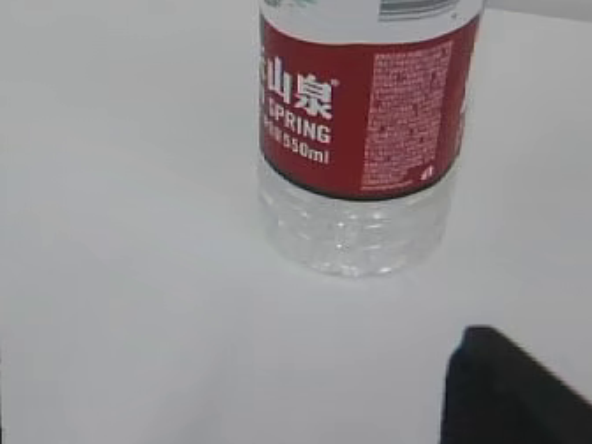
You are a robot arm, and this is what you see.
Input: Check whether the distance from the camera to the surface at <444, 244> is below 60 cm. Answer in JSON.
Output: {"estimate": true}
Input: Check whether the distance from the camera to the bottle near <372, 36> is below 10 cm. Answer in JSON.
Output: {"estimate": false}
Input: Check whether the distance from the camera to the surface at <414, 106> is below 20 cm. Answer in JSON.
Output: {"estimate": false}
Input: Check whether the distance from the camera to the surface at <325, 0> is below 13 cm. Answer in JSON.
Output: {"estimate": false}
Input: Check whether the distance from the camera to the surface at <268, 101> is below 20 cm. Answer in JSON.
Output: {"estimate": false}
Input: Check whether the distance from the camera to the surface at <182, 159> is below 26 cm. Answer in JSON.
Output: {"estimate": false}
